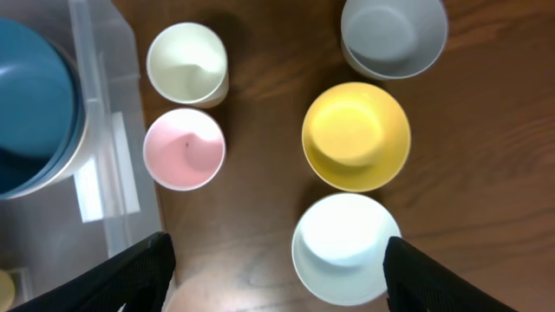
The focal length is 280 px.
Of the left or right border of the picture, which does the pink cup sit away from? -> right
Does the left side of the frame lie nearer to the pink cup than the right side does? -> yes
